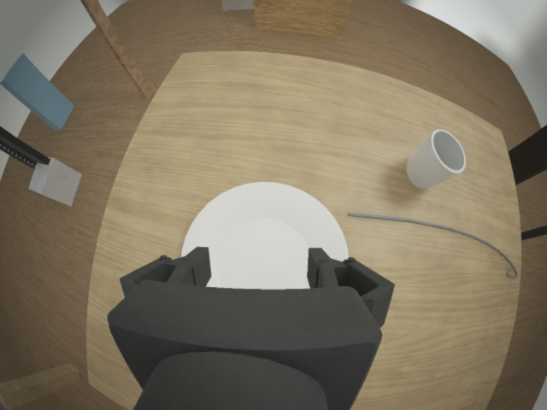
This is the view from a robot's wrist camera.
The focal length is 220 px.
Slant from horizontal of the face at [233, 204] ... 15°
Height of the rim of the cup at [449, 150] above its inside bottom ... 82 mm
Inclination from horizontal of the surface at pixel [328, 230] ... 15°
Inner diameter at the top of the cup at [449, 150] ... 64 mm
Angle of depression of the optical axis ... 75°
